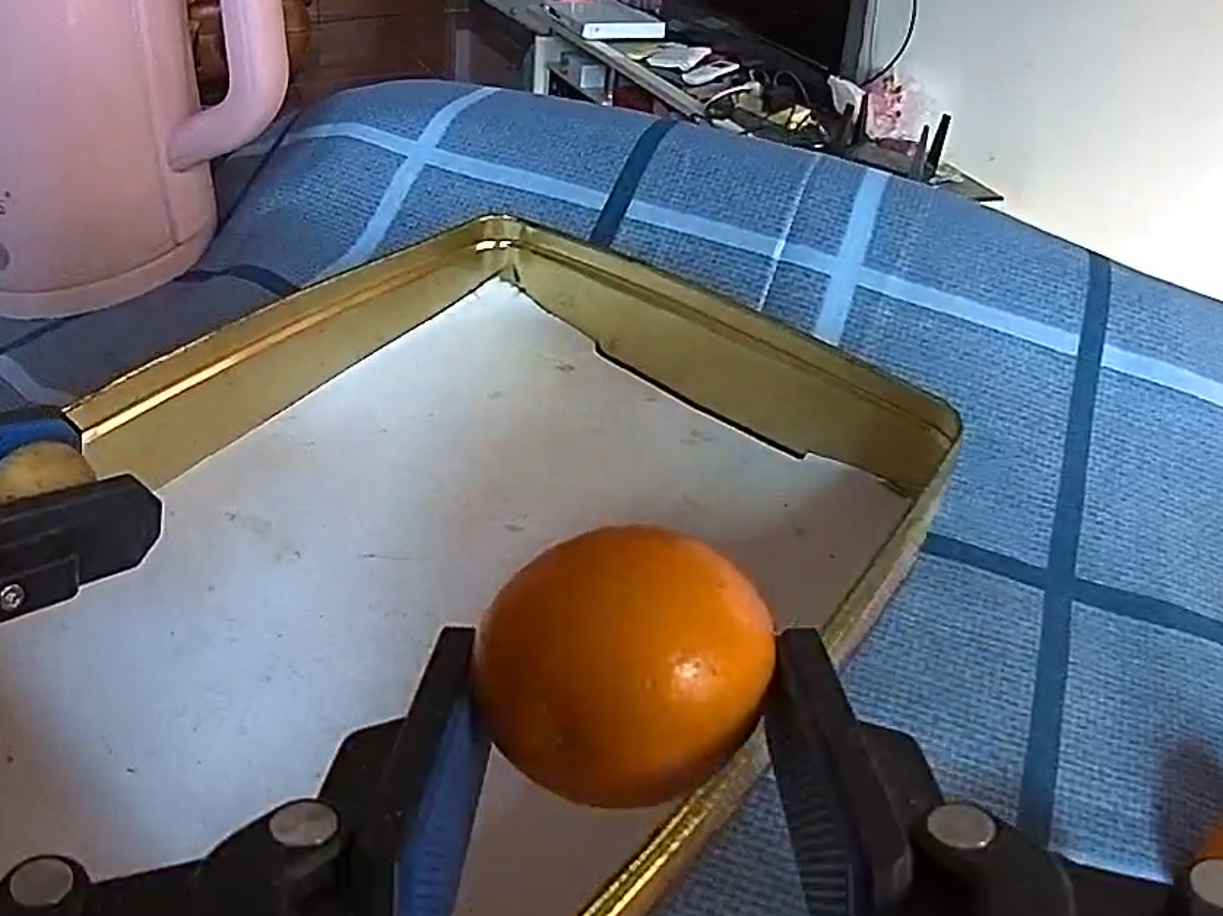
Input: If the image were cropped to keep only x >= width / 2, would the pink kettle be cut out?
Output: yes
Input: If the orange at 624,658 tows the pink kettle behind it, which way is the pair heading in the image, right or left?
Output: right
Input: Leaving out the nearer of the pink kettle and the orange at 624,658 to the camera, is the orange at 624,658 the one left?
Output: no
